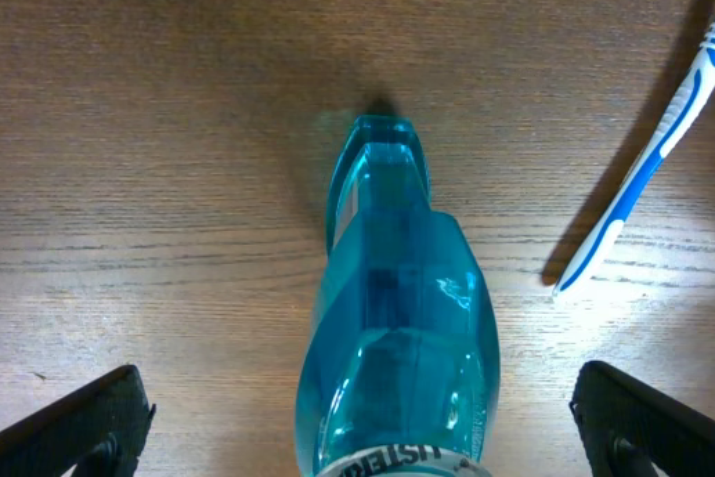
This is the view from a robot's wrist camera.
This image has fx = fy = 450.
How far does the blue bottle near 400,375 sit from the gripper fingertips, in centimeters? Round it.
It's 2 centimeters.

